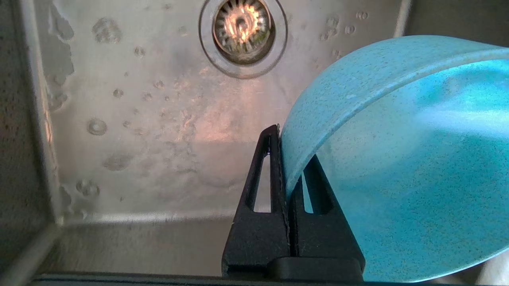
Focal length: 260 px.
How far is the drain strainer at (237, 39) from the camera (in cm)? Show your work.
True size ≈ 12.2 cm
Endpoints: (200, 39), (286, 39)
Size in the image = 286 - 200 = 86 px
Depth = focal length × true size / size in the image = 260 × 12.2 / 86 = 36.9 cm
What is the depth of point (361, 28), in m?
0.405
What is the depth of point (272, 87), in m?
0.399
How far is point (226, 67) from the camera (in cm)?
37.1
